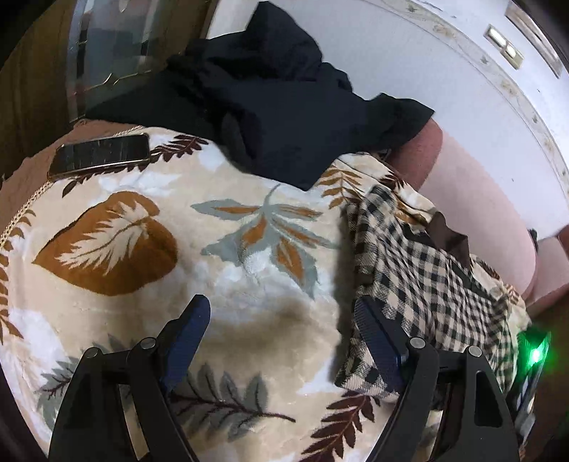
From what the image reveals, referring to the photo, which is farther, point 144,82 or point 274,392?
point 144,82

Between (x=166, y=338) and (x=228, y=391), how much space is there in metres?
0.094

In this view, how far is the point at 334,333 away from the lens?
0.574 feet

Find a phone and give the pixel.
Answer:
(101, 154)

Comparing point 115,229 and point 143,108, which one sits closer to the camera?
point 115,229

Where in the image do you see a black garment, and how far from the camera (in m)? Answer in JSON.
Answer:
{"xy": [271, 106], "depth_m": 0.260}

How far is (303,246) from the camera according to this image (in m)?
0.236

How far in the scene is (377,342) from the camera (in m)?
0.081

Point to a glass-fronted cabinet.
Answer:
(106,52)

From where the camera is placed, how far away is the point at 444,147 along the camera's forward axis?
0.431m

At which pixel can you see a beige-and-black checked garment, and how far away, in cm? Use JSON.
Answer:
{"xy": [421, 285], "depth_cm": 25.6}

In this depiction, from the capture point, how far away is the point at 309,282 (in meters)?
0.205

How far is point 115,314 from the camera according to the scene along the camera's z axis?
12.4 cm

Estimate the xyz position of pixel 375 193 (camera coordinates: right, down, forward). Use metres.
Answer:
(0.123, -0.051, 0.281)

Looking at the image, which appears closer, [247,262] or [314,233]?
[247,262]

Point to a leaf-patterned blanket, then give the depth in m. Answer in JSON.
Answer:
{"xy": [228, 278], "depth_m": 0.183}

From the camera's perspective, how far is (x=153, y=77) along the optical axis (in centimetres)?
30.6

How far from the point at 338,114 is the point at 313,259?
0.230 m

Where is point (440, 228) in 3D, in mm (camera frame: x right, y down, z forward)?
(308, -7, 357)

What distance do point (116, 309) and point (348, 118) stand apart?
0.386m

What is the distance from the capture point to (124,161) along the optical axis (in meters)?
0.223

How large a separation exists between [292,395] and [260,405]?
0.027 m

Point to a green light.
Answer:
(536, 355)
